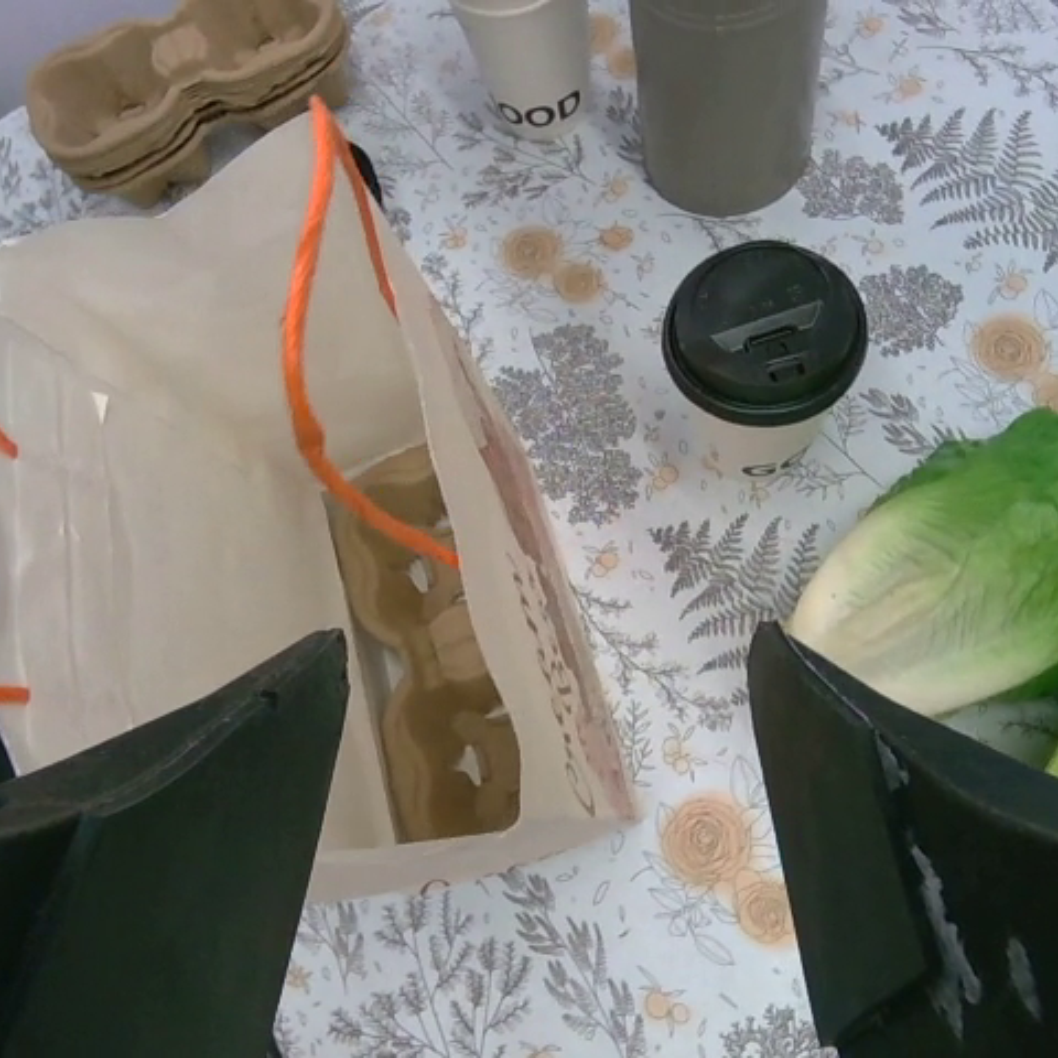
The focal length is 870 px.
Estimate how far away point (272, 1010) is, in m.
0.113
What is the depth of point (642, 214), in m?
0.547
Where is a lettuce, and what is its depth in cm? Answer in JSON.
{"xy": [992, 574], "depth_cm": 35.0}
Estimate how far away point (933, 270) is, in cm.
50.1
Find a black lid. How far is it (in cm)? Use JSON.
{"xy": [763, 325], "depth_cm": 37.7}
